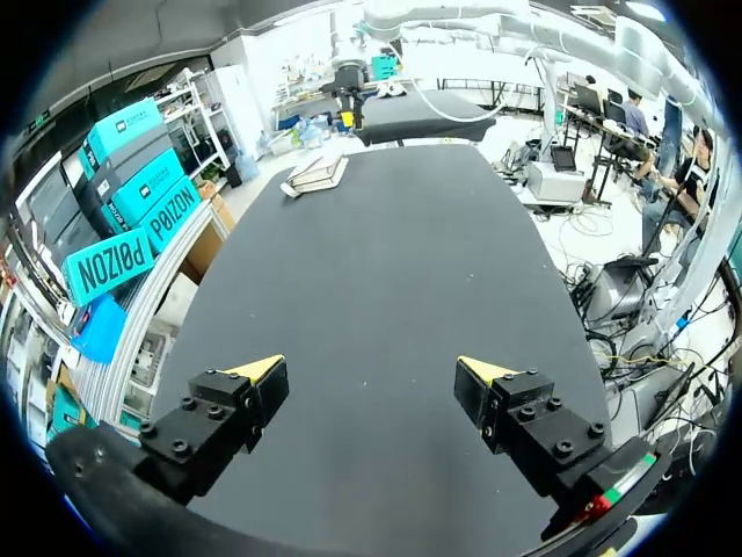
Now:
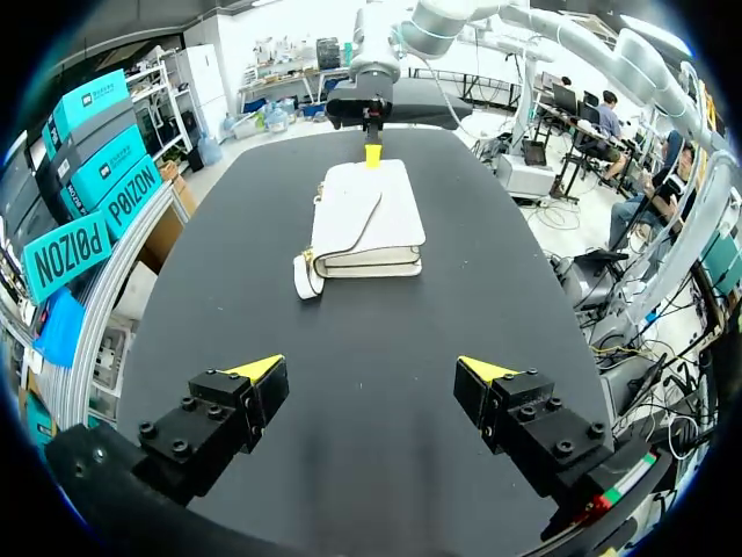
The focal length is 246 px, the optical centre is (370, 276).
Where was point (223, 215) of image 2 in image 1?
[256, 233]
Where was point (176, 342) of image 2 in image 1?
[210, 342]
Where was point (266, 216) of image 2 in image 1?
[293, 234]
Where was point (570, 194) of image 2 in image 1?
[603, 198]
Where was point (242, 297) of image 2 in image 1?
[269, 305]
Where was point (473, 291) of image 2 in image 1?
[475, 302]
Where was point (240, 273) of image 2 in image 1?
[269, 284]
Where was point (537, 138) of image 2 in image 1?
[566, 143]
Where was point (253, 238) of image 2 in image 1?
[281, 254]
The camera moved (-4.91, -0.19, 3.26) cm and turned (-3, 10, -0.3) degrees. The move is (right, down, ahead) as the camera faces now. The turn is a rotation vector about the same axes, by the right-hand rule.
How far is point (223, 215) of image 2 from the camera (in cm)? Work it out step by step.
Same point in image 1: (256, 233)
Lens distortion: too large to triangulate
Depth ≈ 45.0 cm
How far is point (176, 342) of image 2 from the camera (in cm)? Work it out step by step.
Same point in image 1: (210, 342)
Lens distortion: too large to triangulate
Depth ≈ 27.0 cm
